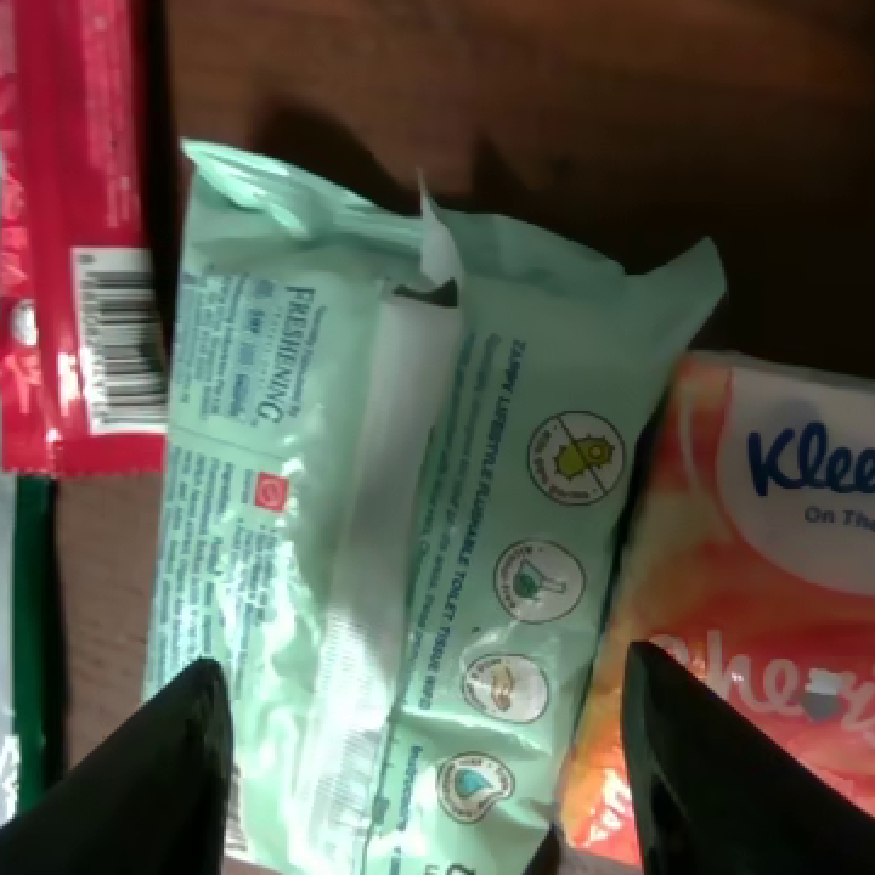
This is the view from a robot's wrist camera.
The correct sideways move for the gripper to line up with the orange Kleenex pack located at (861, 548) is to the right.
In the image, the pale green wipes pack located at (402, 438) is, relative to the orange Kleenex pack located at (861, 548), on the left.
